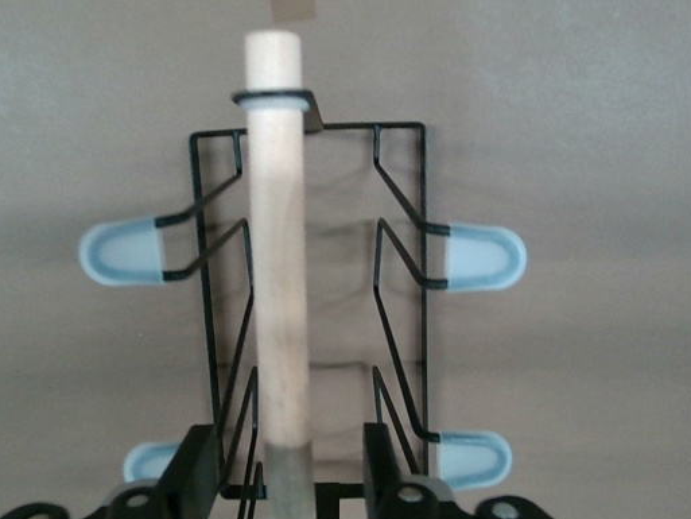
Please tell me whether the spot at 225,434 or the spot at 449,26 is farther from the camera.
The spot at 225,434, I'd say.

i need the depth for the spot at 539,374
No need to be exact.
About 325 mm from the camera.

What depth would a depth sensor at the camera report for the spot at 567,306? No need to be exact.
The spot at 567,306 sits about 317 mm away.

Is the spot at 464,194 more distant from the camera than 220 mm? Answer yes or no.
Yes

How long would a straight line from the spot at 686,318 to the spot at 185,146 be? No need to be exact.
About 313 mm.

